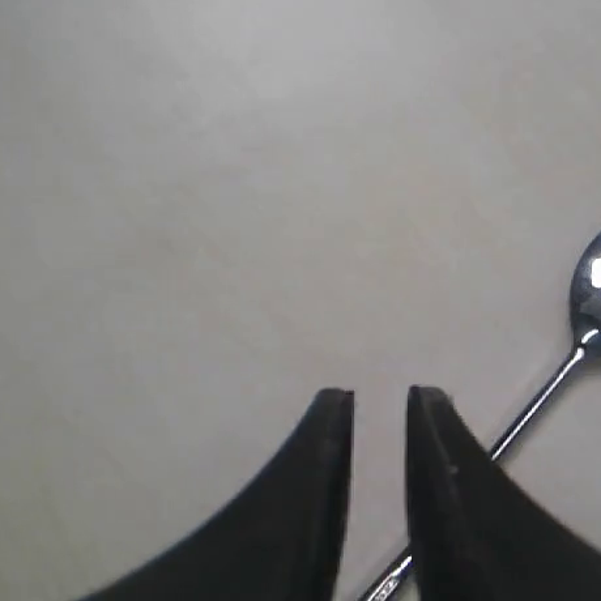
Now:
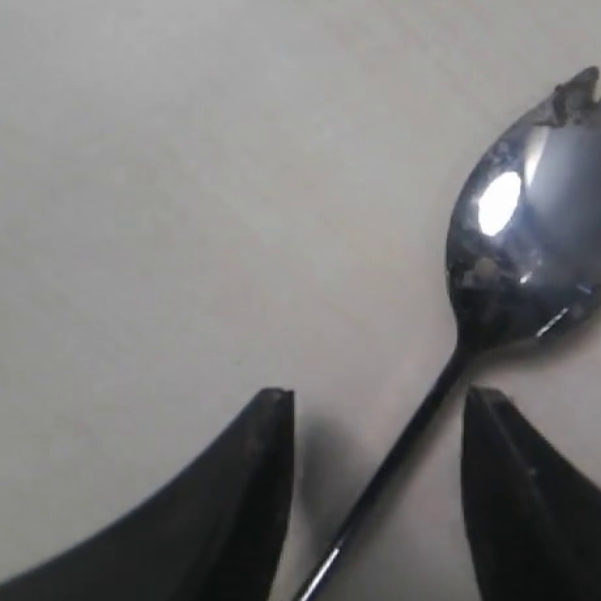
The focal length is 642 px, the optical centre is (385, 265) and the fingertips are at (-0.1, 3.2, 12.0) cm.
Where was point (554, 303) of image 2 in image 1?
out of view
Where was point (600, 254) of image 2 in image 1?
out of view
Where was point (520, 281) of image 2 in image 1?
out of view
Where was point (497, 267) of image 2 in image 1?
out of view
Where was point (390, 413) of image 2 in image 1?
[515, 398]
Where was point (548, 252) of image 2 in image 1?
out of view
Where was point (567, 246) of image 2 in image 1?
out of view
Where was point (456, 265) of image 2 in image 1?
[575, 298]
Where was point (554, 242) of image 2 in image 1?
out of view
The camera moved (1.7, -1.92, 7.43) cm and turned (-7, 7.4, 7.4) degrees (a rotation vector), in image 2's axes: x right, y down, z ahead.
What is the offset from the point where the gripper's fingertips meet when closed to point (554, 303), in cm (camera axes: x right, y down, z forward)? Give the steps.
In image 1: out of view, so can't triangulate
Depth by eye ≈ 12.5 cm
Right of the camera = (x - centre x) × depth / focal length = (554 - 385) × 12.5 / 642 = 3.3 cm
Down from the camera = (y - centre y) × depth / focal length = (303 - 265) × 12.5 / 642 = 0.7 cm
Offset = (right, down, depth) - fingertips = (3.3, 0.7, 12.5) - (-0.1, 3.2, 12.0) = (3.4, -2.5, 0.5) cm
Would the fingertips close on that exact spot? no
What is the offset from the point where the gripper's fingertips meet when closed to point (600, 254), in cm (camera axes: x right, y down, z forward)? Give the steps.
In image 1: out of view, so can't triangulate
Depth by eye ≈ 12.6 cm
Right of the camera = (x - centre x) × depth / focal length = (600 - 385) × 12.6 / 642 = 4.2 cm
Down from the camera = (y - centre y) × depth / focal length = (254 - 265) × 12.6 / 642 = -0.2 cm
Offset = (right, down, depth) - fingertips = (4.2, -0.2, 12.6) - (-0.1, 3.2, 12.0) = (4.3, -3.4, 0.6) cm
Would the fingertips close on that exact spot? no
